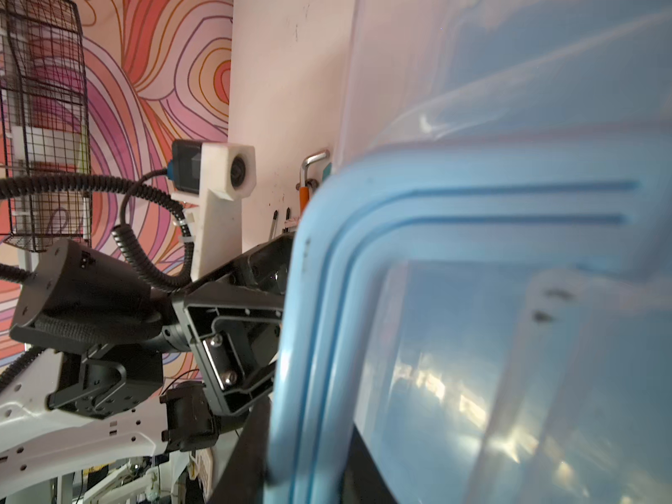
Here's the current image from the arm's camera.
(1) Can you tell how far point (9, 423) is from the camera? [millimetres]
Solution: 195 mm
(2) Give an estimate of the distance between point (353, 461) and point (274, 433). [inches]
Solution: 0.8 in
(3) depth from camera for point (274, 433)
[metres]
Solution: 0.063 m
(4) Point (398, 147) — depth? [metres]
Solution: 0.054 m
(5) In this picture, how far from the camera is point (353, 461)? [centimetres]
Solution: 6.7 cm
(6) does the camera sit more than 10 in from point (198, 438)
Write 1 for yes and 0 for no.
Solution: 1
